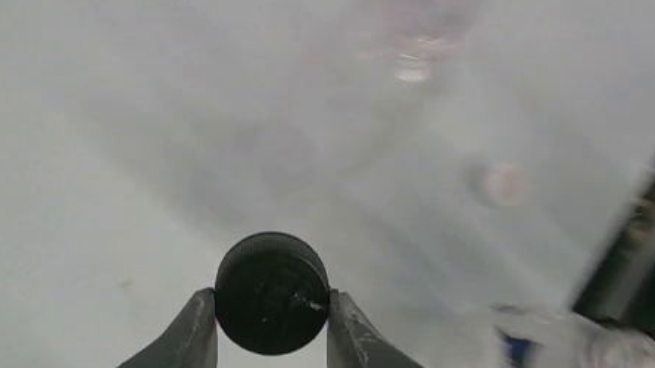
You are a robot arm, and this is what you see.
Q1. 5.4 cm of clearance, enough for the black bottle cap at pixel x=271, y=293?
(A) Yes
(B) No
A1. (A) Yes

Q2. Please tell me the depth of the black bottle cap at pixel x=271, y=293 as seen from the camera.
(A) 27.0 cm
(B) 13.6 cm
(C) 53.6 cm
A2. (B) 13.6 cm

